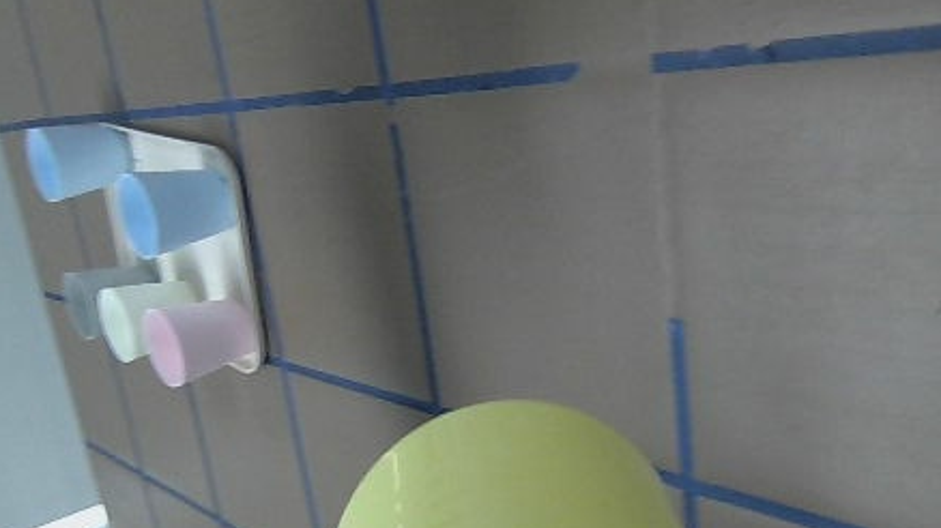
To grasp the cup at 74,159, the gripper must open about 7 centimeters.
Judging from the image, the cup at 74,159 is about 11 centimeters long.
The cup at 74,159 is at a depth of 102 centimeters.
